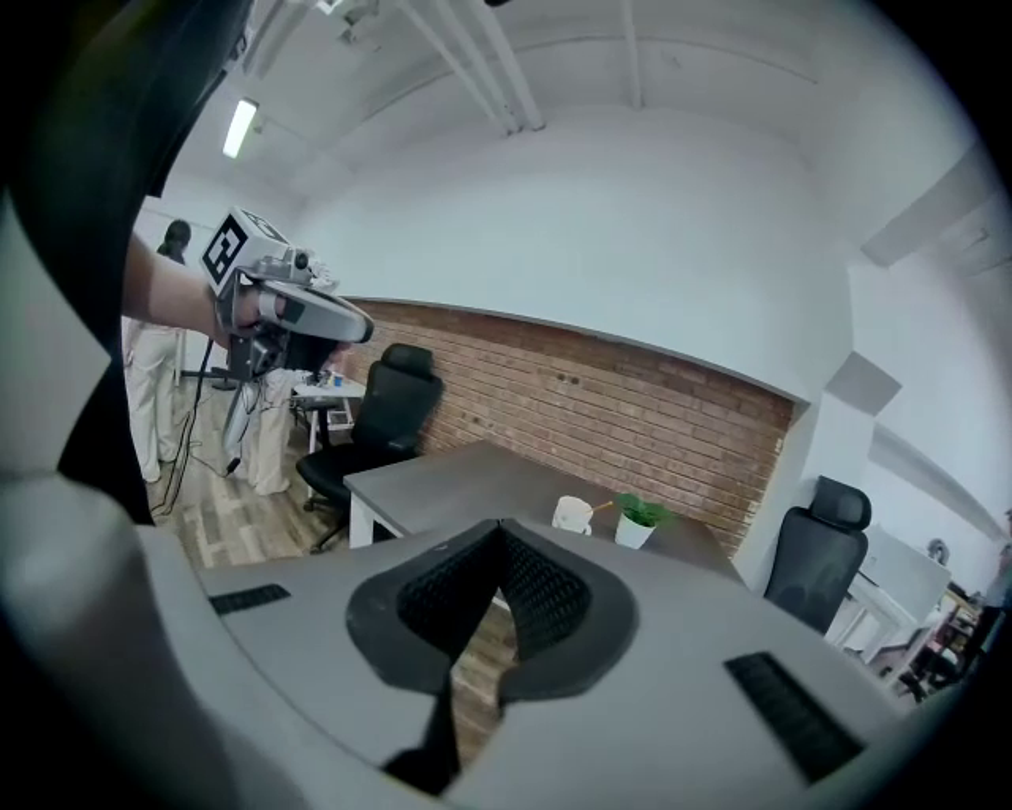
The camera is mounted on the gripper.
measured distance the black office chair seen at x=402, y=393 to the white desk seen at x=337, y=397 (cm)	42
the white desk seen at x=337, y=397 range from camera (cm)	129
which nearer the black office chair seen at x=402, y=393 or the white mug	white mug
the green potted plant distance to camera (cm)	61
